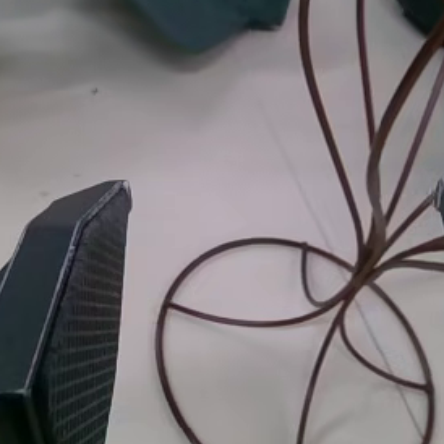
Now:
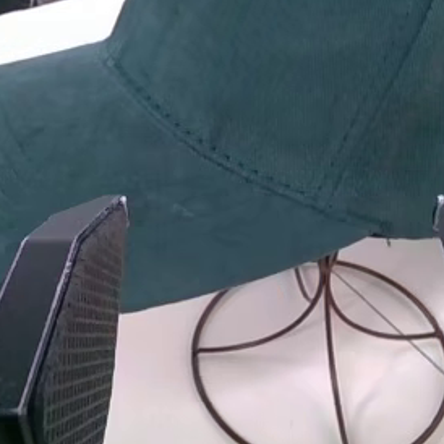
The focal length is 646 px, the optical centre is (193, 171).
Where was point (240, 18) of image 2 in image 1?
moved
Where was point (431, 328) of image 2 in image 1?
[423, 379]
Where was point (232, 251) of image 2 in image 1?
moved
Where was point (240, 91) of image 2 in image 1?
moved
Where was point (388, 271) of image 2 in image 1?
[400, 299]
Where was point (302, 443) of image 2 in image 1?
out of view
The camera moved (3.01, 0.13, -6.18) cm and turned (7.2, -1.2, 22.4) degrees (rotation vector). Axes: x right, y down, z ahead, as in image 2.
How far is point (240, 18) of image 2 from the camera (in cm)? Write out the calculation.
In image 1: it moved, so can't triangulate
Depth by eye ≈ 20.2 cm
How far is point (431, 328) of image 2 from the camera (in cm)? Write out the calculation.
In image 1: (423, 379)
Lens distortion: small
Corrected for the turn = (423, 379) rotated by (-7.2, 1.2, -22.4) degrees = (529, 359)
Parallax in x = 529 − 431 = 98 px
Pixels from centre = 529 − 193 = 336 px
Depth = (focal length × move right − pixels from centre × move ahead) ÷ parallax = (646 × 3.01 − 336 × (-6.18)) ÷ 98 = (1944.46 − (-2076.48)) ÷ 98 = 4020.94 ÷ 98 = 41.0 cm
